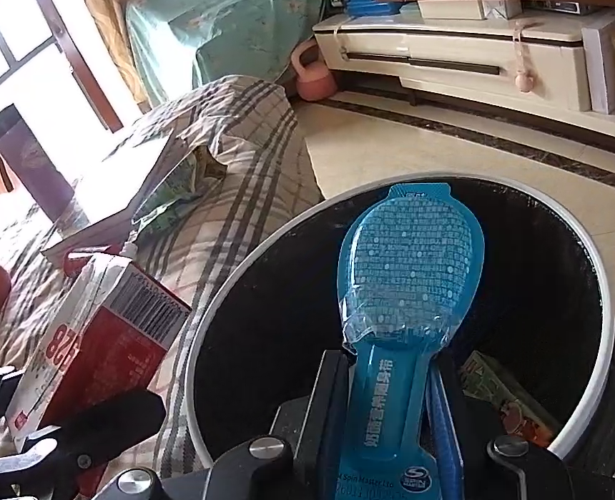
### between pixel column 50, row 448 and pixel column 490, row 114 which is further from camera
Pixel column 490, row 114

### what is distance of the trash bin at column 603, row 331 to the camera
Roughly 5.0 inches

### Pixel column 73, row 124 and pixel column 443, row 205: which is further from the camera?
Pixel column 73, row 124

### Measure pixel column 490, row 114 to the trash bin at column 603, row 331, straight line.
Roughly 47.7 inches

### Checking: how far is pixel column 543, row 455 from my camera right now?
Roughly 2.7 inches

### How far is pixel column 351, row 430 from where the picture was taken?
Roughly 4.3 inches

### Distance of pixel column 500, row 32 from the lens?
Roughly 36.2 inches

